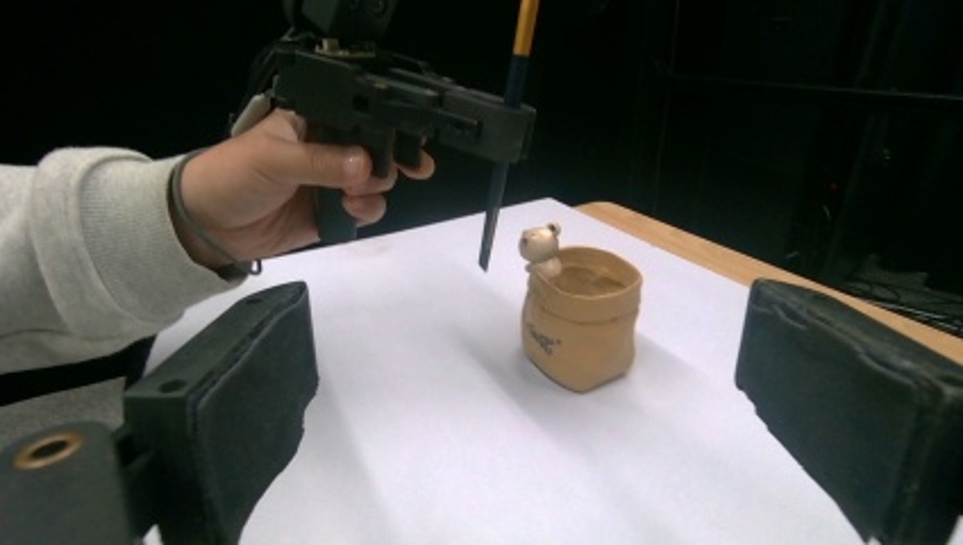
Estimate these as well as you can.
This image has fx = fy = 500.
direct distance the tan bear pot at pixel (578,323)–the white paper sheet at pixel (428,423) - 11.6 centimeters.
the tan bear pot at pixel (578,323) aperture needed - 7.7 centimeters.
